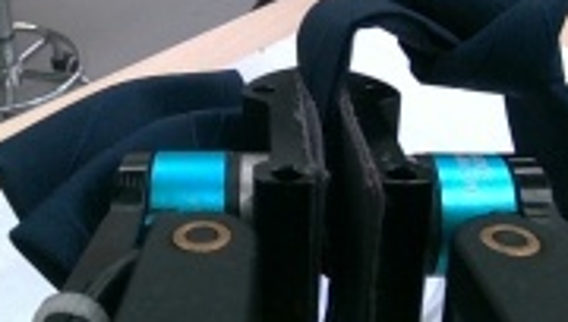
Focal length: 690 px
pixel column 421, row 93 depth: 48.6 centimetres
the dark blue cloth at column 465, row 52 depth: 11.4 centimetres
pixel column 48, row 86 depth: 139.6 centimetres
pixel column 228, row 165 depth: 8.7 centimetres
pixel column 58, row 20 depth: 177.1 centimetres
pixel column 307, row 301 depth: 8.5 centimetres
